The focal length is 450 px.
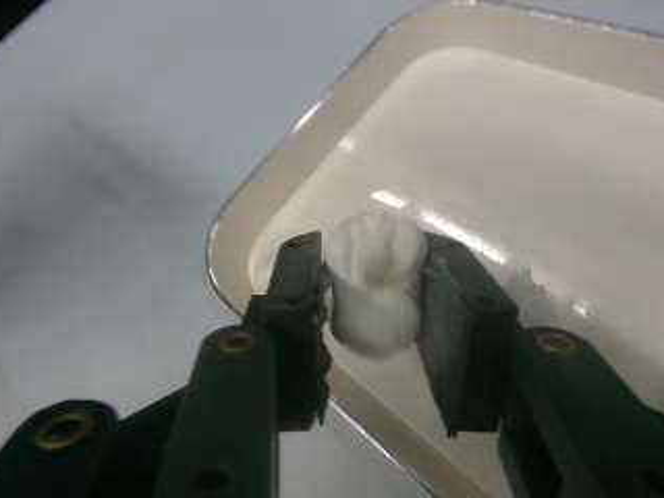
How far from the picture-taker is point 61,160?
9.88 inches

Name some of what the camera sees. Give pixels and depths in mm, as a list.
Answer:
- tray (301,133): 176 mm
- white marshmallow (374,301): 91 mm

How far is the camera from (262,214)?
0.176 meters

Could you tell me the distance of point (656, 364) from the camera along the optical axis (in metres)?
0.117

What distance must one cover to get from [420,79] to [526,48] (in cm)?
4.1

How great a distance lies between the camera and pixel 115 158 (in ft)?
0.773

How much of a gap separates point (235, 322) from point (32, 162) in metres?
0.186

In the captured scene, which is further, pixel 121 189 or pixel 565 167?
pixel 121 189

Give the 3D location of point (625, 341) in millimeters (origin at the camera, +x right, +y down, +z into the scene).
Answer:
(79, 25, 122)

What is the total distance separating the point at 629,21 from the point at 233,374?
7.74 inches

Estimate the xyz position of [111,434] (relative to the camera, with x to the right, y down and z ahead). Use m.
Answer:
(-0.027, 0.023, 0.055)

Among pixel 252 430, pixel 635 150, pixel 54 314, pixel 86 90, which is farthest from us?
pixel 86 90

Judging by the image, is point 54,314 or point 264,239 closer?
point 264,239

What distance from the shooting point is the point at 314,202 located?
0.178 meters

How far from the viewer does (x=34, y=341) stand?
0.637ft

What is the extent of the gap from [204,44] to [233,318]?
0.174 m

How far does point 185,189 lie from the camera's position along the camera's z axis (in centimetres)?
20.7

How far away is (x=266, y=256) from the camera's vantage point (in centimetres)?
17.2
